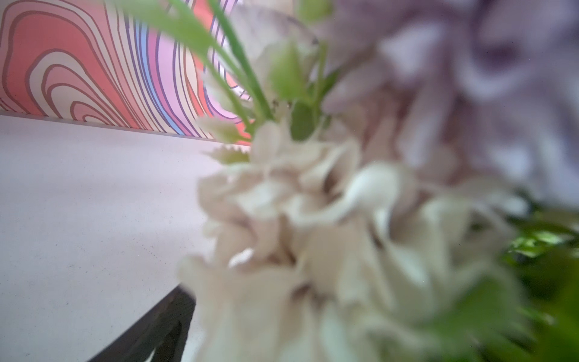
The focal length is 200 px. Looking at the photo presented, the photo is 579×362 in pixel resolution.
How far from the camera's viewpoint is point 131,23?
0.36m

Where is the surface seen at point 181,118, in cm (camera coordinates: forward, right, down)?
(50.9, -27.6, -14.1)

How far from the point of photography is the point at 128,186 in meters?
0.34

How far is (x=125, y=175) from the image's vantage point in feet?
1.16

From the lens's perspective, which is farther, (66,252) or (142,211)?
(142,211)

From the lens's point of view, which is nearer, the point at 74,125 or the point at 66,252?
the point at 66,252

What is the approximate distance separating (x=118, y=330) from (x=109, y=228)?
0.13 m

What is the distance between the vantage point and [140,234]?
0.975 ft

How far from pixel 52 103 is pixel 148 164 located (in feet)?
0.64

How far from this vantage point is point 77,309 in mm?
215

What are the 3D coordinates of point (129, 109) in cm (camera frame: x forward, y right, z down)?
(44.0, -35.3, -13.9)

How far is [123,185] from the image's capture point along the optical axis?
1.107ft

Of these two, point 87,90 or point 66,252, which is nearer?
point 66,252

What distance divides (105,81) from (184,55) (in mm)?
154

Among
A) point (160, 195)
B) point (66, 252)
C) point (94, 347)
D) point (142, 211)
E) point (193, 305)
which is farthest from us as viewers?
point (160, 195)

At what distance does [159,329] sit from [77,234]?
30.0 cm

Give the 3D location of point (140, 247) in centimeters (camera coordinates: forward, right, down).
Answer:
(28.5, -21.3, 9.2)

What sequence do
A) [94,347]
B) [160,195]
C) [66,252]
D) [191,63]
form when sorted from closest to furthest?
[94,347] < [66,252] < [160,195] < [191,63]

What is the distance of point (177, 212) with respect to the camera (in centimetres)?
35.0

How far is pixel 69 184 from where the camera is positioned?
0.30 metres

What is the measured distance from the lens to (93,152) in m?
0.35

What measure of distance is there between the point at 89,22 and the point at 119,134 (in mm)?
177
